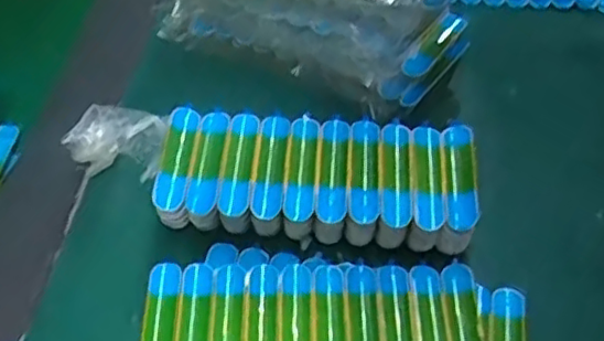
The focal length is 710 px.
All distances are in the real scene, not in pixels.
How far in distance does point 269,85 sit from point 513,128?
5.84 inches

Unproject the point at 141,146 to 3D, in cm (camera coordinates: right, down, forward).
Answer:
(-8.6, -1.3, 38.3)

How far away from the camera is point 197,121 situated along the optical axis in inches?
14.56

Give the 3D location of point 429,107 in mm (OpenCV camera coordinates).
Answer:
(78, -39, 437)

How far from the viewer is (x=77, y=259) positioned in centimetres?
35.5

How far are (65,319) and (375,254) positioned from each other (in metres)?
0.151

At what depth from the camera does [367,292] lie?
0.337 m

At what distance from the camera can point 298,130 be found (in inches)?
14.48

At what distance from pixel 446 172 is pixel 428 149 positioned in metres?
0.017

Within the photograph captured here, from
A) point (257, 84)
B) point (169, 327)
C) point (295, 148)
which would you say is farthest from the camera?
point (257, 84)

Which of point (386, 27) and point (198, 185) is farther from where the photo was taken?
point (386, 27)

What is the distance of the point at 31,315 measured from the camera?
336 millimetres

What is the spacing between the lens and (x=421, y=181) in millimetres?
350

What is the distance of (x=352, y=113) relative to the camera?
1.354 feet

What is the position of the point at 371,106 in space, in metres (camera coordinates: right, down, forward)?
(0.040, -0.037, 0.407)

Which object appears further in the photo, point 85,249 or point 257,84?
point 257,84

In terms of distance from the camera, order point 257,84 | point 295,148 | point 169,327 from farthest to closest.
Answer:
1. point 257,84
2. point 295,148
3. point 169,327

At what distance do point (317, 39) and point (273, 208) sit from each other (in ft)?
0.381

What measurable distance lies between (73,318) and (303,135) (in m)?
0.142

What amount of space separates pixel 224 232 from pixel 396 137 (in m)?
0.101

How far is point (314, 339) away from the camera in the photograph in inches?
12.75

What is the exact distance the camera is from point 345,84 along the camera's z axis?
0.405 metres
